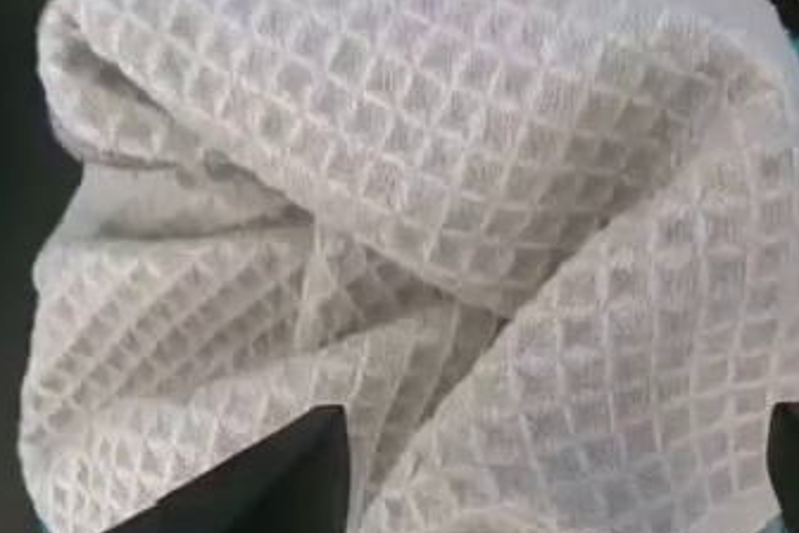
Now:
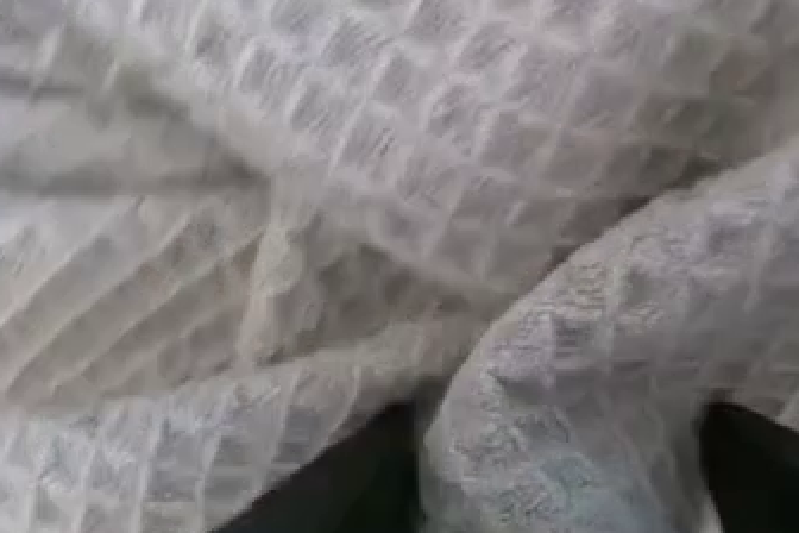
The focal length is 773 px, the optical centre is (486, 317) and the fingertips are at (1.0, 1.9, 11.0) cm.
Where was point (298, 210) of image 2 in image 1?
[333, 240]
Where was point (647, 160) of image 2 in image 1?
[584, 186]
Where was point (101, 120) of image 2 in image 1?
[188, 184]
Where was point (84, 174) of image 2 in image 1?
[177, 224]
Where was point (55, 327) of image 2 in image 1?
[158, 338]
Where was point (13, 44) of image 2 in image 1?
[134, 137]
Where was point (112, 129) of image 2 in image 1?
[197, 190]
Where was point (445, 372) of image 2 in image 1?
[445, 349]
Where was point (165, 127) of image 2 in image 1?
[236, 186]
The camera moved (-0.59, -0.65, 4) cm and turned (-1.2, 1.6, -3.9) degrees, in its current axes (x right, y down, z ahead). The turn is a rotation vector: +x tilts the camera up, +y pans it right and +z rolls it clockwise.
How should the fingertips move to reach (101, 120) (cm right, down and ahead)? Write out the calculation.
In image 1: (188, 184)
Lens distortion: small
Corrected for the turn = (188, 184) rotated by (1.2, -1.6, 3.9) degrees = (172, 145)
Disparity in x = 172 − 101 = 71 px
Pixels from centre = 172 − 486 = -314 px
Depth = (focal length × move right − pixels from centre × move ahead) / disparity = (773 × (-0.59) − (-314) × 4) / 71 = (-456.07 − (-1256)) / 71 = 799.93 / 71 = 11.3 cm
Right of the camera = (x − centre x) × depth / focal length = (101 − 486) × 11.3 / 773 = -5.6 cm
Down from the camera = (y − centre y) × depth / focal length = (120 − 317) × 11.3 / 773 = -2.9 cm
From the fingertips = (right, down, depth) − fingertips = (-5.6, -2.9, 11.3) − (1.0, 1.9, 11.0) = (-6.6, -4.8, 0.3) cm
Would the fingertips close on that exact spot? no
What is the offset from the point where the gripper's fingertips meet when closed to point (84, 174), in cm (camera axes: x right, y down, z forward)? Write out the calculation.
In image 1: (177, 224)
Lens distortion: small
Corrected for the turn = (177, 224) rotated by (1.2, -1.6, 3.9) degrees = (158, 184)
Disparity in x = 158 − 84 = 74 px
Pixels from centre = 158 − 486 = -328 px
Depth = (focal length × move right − pixels from centre × move ahead) / disparity = (773 × (-0.59) − (-328) × 4) / 74 = (-456.07 − (-1312)) / 74 = 855.93 / 74 = 11.6 cm
Right of the camera = (x − centre x) × depth / focal length = (84 − 486) × 11.6 / 773 = -6.0 cm
Down from the camera = (y − centre y) × depth / focal length = (174 − 317) × 11.6 / 773 = -2.1 cm
From the fingertips = (right, down, depth) − fingertips = (-6.0, -2.1, 11.6) − (1.0, 1.9, 11.0) = (-7.0, -4.0, 0.6) cm
Would the fingertips close on that exact spot? no
